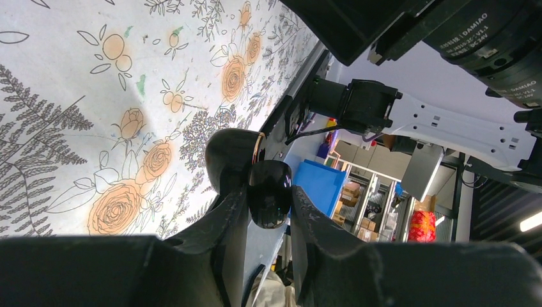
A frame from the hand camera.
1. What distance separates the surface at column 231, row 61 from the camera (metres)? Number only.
0.240
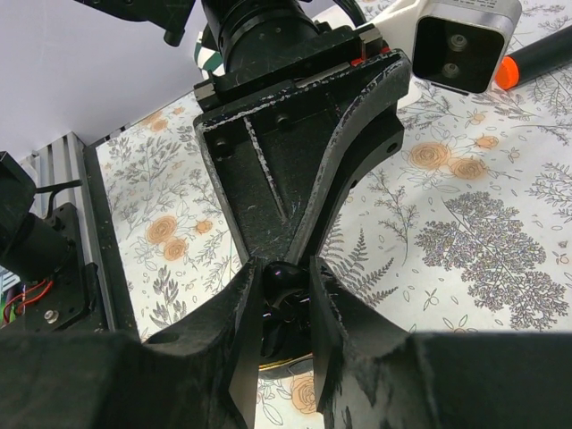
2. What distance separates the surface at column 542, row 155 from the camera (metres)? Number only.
0.350
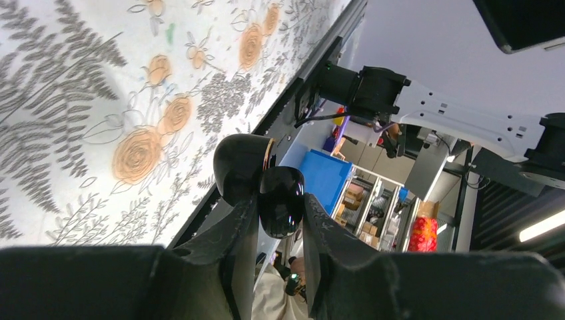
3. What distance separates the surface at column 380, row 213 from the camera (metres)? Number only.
4.186
